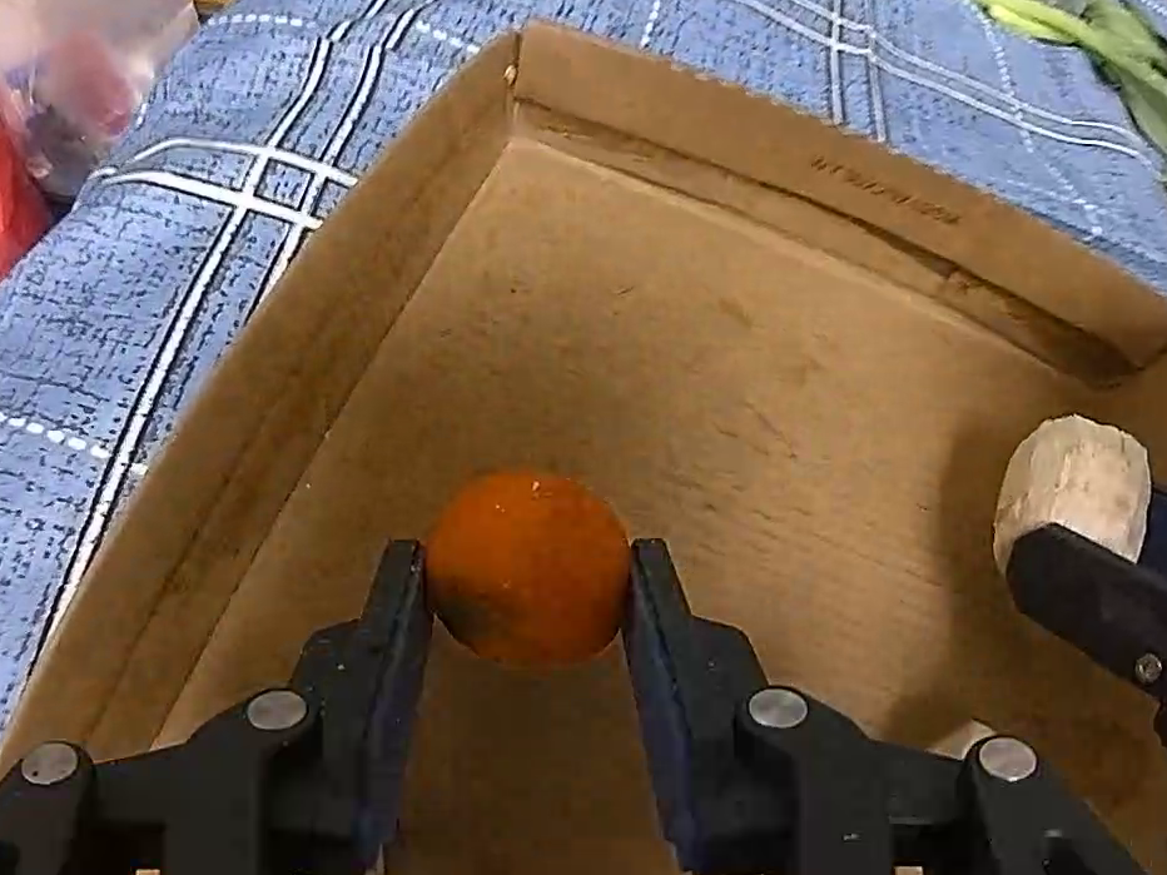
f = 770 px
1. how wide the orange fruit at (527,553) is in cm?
3.0
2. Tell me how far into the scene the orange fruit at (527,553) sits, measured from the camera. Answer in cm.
10.6
